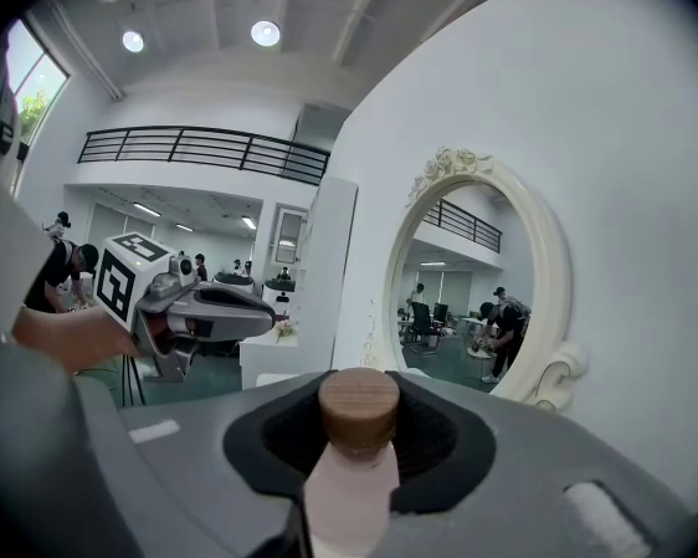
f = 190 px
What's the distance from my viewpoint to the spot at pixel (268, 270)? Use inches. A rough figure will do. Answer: That's 116 inches.
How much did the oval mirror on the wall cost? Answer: I can't tell from the photo.
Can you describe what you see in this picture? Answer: A gripper holds a pale pink item with a round wood-grain top in a white room, with an ornate oval mirror on the wall to the right, another gripper bearing black-and-white markers to the left, and several people in the background.
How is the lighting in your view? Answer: The room is well lit, with bright ceiling lights and a window at the upper left.
